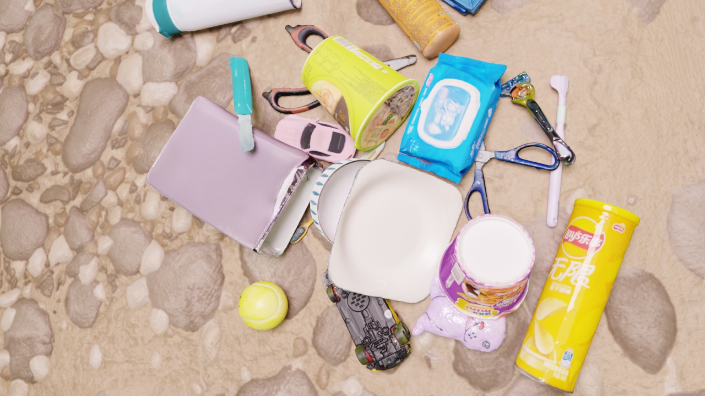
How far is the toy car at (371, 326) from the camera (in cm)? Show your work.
Opposite edges: (326, 270), (373, 370)
Actual size across the view ≈ 14.2 cm
Apparent size = √((373 - 326)² + (370 - 270)²) = 110 px
Focal length ≈ 510 px
Distance from the camera = focal length · actual size / apparent size = 510 · 14.2 / 110 = 65.8 cm
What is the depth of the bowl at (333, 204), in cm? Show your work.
Opposite edges: (367, 159), (329, 241)
Actual size across the view ≈ 11.7 cm
Apparent size = √((367 - 329)² + (241 - 159)²) = 90 px
Distance from the camera = focal length · actual size / apparent size = 510 · 11.7 / 90 = 66.3 cm
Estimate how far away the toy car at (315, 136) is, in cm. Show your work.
Opposite edges: (274, 130), (356, 149)
Actual size across the view ≈ 11.5 cm
Apparent size = √((356 - 274)² + (149 - 130)²) = 84 px
Distance from the camera = focal length · actual size / apparent size = 510 · 11.5 / 84 = 69.8 cm
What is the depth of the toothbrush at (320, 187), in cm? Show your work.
Opposite edges: (383, 142), (290, 244)
Actual size across the view ≈ 18.8 cm
Apparent size = √((383 - 290)² + (244 - 142)²) = 138 px
Distance from the camera = focal length · actual size / apparent size = 510 · 18.8 / 138 = 69.5 cm
